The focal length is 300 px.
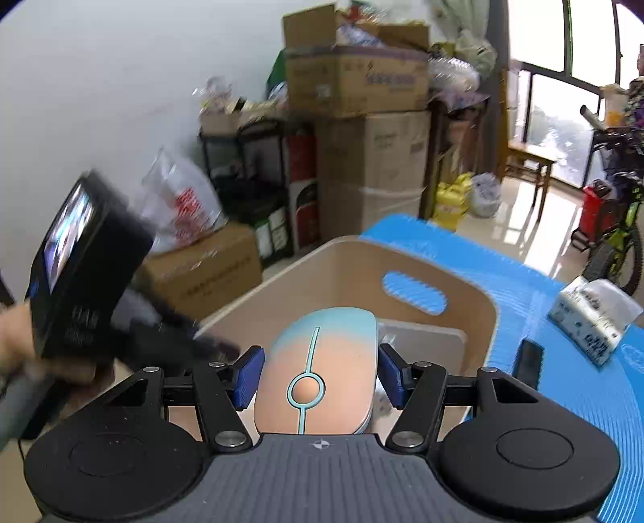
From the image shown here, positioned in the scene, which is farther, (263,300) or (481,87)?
(481,87)

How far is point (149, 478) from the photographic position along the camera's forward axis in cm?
4.0

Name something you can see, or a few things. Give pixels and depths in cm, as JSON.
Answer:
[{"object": "small black flat block", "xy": [529, 361], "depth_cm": 30.8}]

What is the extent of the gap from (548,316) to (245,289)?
99.5 centimetres

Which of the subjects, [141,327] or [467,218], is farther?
[467,218]

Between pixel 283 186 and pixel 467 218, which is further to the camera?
pixel 467 218

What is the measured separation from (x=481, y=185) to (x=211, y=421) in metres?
1.854

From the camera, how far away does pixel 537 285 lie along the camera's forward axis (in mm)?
437

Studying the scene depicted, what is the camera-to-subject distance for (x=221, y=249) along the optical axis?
3.203 ft

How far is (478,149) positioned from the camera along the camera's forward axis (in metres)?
1.638

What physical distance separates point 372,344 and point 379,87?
0.938 metres

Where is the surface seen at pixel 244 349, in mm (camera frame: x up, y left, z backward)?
(-66, 76, -285)

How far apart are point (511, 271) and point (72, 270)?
0.588m

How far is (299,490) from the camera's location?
4.3 centimetres

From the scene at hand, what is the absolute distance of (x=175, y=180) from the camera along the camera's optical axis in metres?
0.909

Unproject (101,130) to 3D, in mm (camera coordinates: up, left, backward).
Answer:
(561, 815, -781)

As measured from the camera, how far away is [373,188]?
39.43 inches

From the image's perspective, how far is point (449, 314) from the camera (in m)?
0.304
